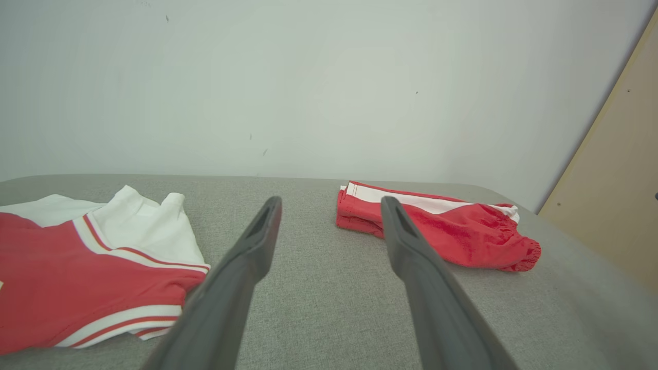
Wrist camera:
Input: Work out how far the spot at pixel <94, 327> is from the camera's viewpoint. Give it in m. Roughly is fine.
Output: 0.16m, roughly.
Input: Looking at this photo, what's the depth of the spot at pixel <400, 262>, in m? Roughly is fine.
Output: About 0.08m.
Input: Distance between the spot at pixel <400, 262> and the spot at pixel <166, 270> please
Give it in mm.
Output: About 215mm, straight-line.
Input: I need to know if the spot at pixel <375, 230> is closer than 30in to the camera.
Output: yes
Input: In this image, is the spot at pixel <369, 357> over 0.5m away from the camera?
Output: no
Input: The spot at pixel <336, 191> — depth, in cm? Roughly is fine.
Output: The depth is 44cm.
